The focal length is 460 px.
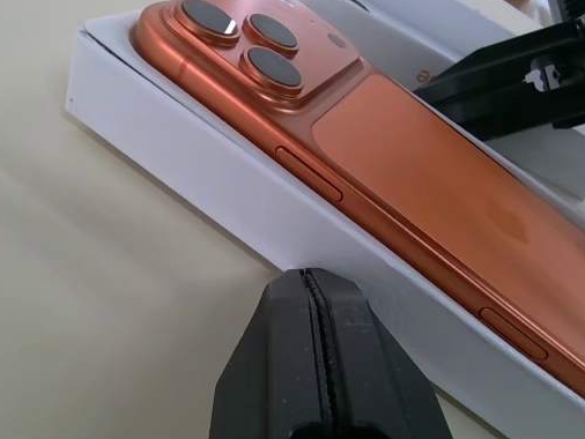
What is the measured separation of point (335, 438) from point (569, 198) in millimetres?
204

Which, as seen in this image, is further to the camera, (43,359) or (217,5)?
(217,5)

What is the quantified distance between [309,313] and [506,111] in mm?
128

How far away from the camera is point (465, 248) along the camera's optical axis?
93 millimetres

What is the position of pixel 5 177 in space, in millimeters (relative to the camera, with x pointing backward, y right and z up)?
(-91, -59, 9)

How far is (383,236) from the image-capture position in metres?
0.091

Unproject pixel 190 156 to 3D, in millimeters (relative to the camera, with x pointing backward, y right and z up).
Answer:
(-94, -21, 13)

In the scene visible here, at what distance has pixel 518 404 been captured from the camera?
0.305ft

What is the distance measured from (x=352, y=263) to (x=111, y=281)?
0.155 ft

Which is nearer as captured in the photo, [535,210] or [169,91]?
[169,91]

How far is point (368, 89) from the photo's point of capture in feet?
0.416

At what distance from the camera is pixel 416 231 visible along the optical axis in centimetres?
9.0

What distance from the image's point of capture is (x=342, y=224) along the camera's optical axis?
90 millimetres

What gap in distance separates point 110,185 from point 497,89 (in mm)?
134

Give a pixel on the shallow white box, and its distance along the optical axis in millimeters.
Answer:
[238,183], 92 millimeters

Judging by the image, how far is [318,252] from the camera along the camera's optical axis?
93 millimetres

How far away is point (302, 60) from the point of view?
0.368ft

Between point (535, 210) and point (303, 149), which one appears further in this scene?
point (535, 210)
